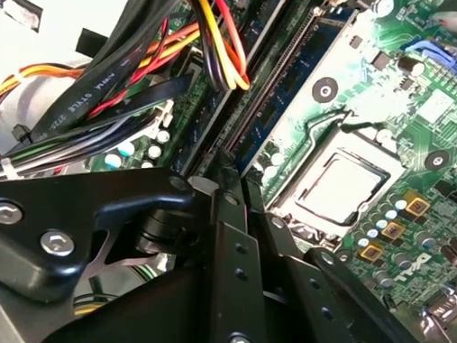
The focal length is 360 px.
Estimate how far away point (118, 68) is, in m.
0.096
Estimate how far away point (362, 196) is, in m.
0.188
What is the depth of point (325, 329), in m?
0.077
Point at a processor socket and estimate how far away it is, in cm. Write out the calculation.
Position in the image: (348, 172)
Opposite edges: (304, 224), (375, 142)
Size in pixels = sqrt((375 - 304)^2 + (224 - 142)^2) = 108 px
Real size: about 5.5 cm
Distance = focal length * real size / size in pixels = 360 * 5.5 / 108 = 18.3 cm
